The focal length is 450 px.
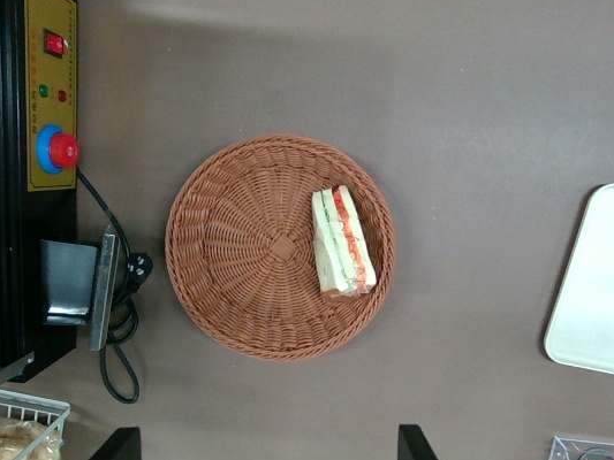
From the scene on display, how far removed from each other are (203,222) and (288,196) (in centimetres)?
11.9

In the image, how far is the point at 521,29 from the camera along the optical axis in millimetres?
573

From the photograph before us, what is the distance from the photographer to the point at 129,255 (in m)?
0.610

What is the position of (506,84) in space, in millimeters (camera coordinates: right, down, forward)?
(262, -192, 582)

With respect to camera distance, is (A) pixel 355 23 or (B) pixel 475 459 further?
(B) pixel 475 459

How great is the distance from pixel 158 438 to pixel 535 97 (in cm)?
72.4

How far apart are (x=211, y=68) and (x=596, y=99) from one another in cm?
50.9

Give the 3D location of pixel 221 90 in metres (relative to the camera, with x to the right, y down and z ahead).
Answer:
(-0.111, -0.183, 0.602)

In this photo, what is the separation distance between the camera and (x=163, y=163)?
0.617 metres

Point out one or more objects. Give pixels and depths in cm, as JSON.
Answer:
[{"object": "sandwich", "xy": [341, 242], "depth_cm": 52.6}]

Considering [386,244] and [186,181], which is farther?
[186,181]

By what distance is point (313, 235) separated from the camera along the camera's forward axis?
574 millimetres

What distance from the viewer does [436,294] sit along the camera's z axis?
0.619 meters

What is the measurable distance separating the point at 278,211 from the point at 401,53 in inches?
10.26

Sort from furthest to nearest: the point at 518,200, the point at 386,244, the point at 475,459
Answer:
the point at 475,459 → the point at 518,200 → the point at 386,244

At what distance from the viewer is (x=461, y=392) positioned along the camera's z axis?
0.635 m

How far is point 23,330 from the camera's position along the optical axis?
1.712 ft

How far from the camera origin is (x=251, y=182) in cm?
59.7
